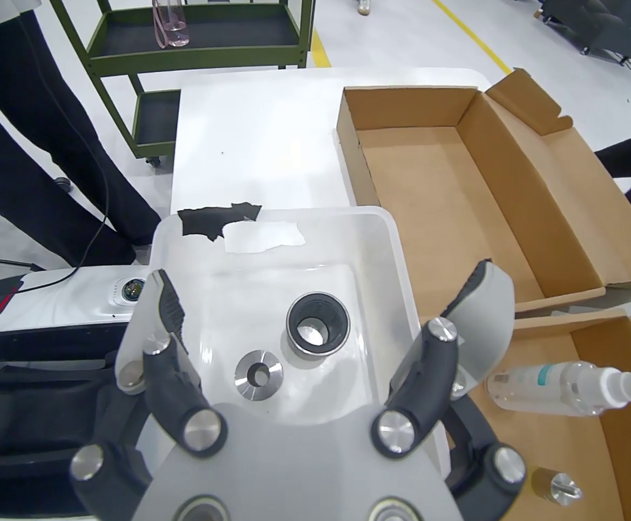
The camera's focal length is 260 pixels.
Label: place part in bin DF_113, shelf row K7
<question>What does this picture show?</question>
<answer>A gripper is held over a white plastic bin with two round metal parts in it, next to cardboard boxes, a clear bottle and a green cart, with a person standing nearby.</answer>
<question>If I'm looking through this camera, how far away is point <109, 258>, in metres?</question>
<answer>0.769m</answer>
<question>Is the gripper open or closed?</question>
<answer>The gripper is open.</answer>
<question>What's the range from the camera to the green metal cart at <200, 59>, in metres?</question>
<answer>0.716m</answer>
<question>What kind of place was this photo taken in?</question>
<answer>It looks like an indoor workshop or lab area with a pale floor marked with yellow lines.</answer>
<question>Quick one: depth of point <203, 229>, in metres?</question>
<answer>0.219m</answer>
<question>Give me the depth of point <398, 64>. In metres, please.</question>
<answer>1.590m</answer>
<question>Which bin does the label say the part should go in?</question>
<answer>The part should go in bin DF_113.</answer>
